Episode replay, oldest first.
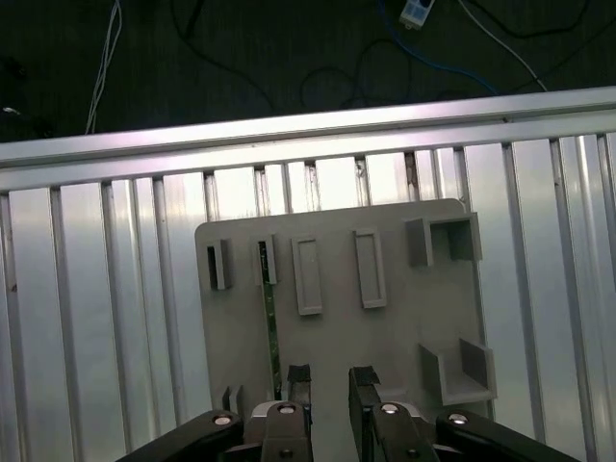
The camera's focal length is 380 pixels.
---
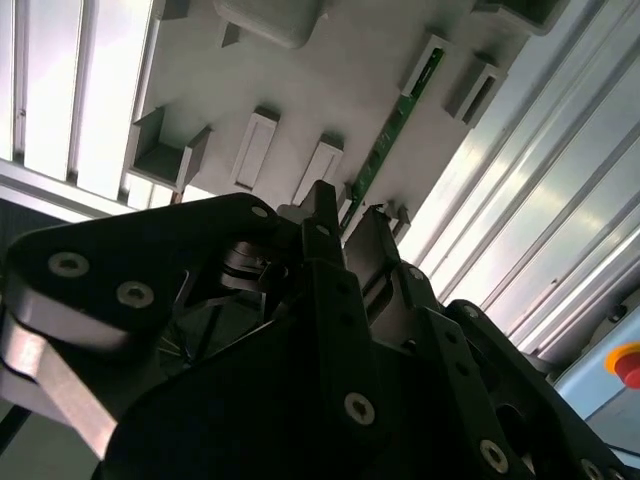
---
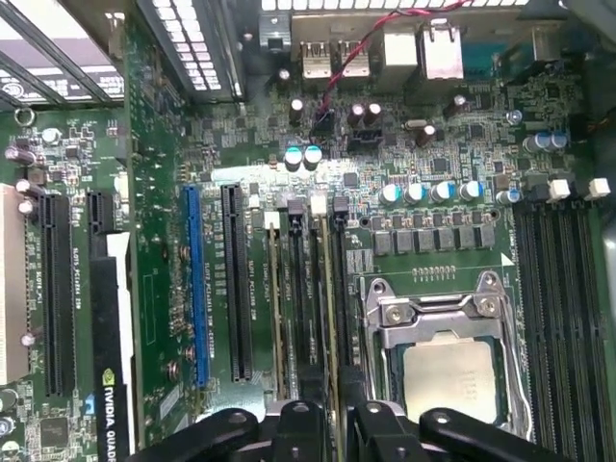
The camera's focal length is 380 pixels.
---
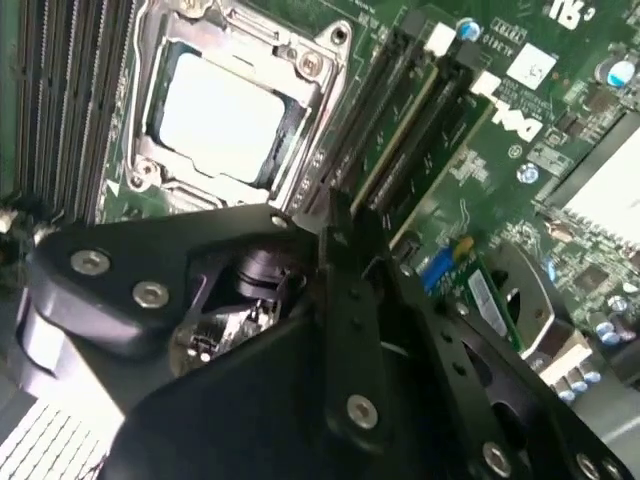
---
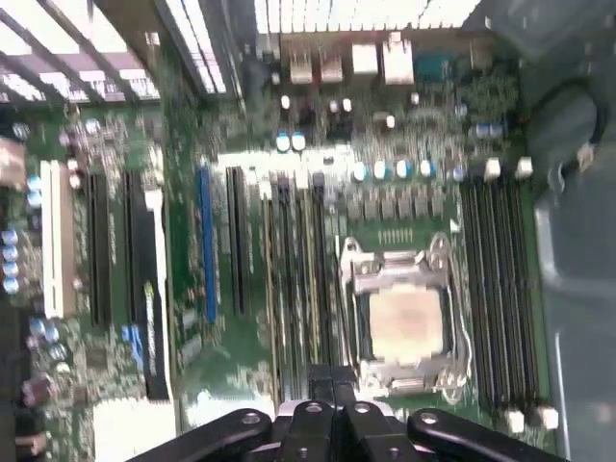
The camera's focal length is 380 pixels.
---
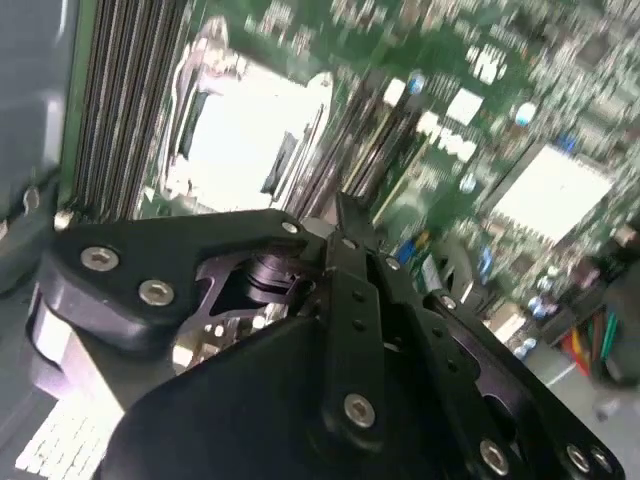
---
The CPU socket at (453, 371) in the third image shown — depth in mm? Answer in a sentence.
The z-distance from the camera to the CPU socket at (453, 371) in the third image shown is 177 mm.

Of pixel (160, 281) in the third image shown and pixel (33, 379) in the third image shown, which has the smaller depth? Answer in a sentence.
Between pixel (160, 281) in the third image shown and pixel (33, 379) in the third image shown, the lens is nearest to pixel (160, 281) in the third image shown.

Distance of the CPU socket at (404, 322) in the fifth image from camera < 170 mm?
No.

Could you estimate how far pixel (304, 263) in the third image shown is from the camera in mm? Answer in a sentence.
The z-distance from the camera to pixel (304, 263) in the third image shown is 181 mm.

